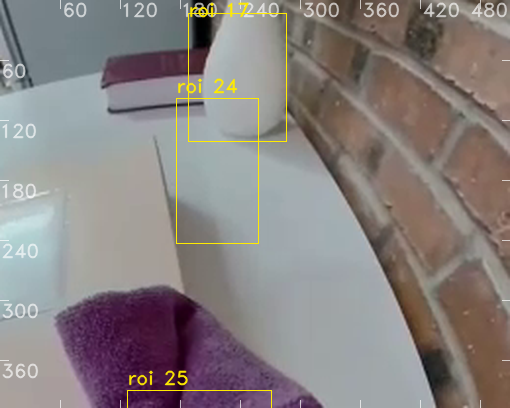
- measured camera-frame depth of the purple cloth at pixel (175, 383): 85 mm
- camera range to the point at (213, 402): 79 mm
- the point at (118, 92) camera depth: 418 mm
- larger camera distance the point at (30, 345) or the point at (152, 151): the point at (152, 151)
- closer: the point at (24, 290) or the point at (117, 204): the point at (24, 290)
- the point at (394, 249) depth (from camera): 275 mm
